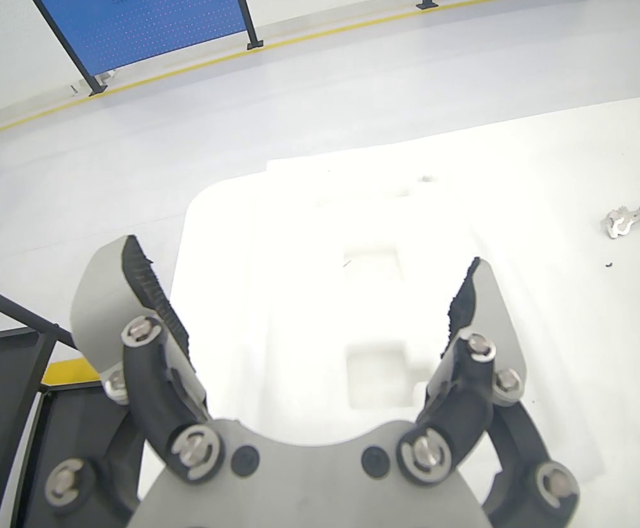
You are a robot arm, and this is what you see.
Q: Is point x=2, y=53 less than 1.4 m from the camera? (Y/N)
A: N.
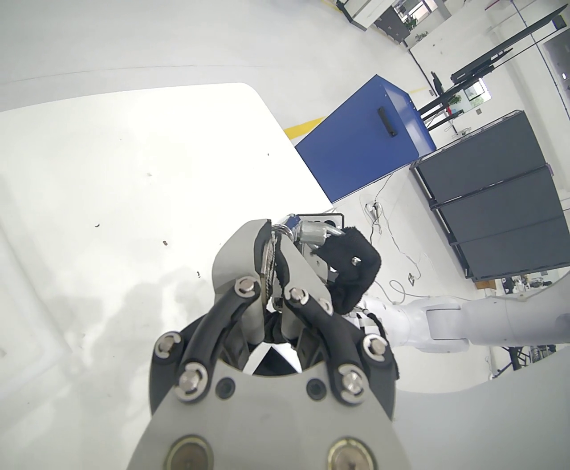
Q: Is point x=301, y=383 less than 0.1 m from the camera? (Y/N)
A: Y.
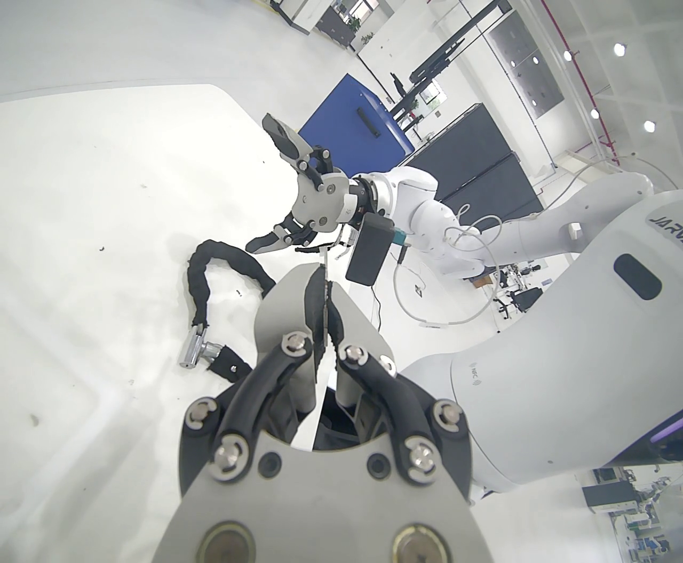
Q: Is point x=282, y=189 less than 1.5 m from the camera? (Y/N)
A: Y.
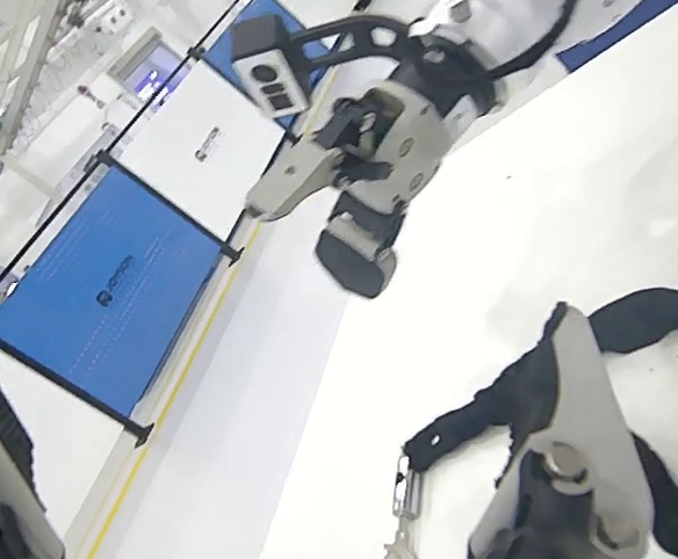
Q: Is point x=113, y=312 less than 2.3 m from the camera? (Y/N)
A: N.
